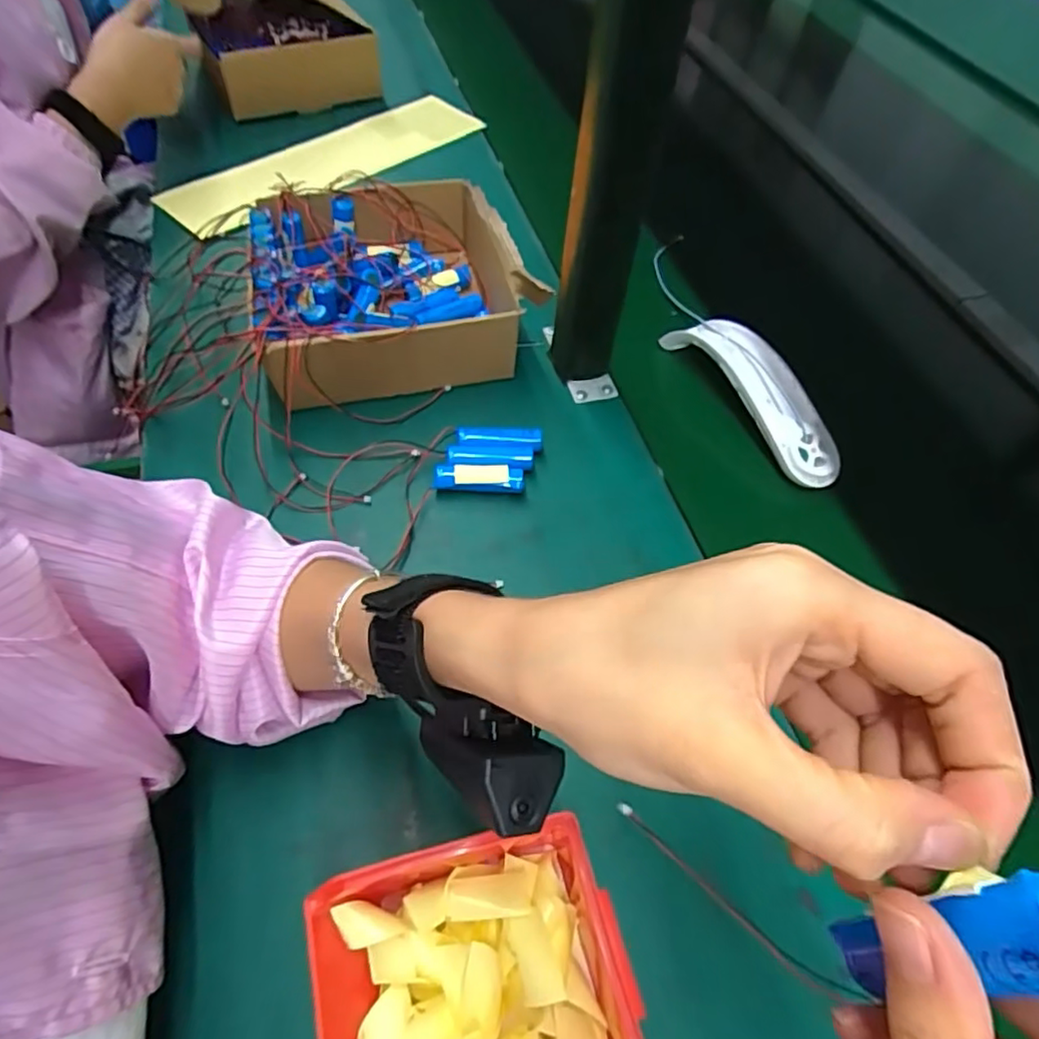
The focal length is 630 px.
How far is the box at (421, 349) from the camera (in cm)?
55.7
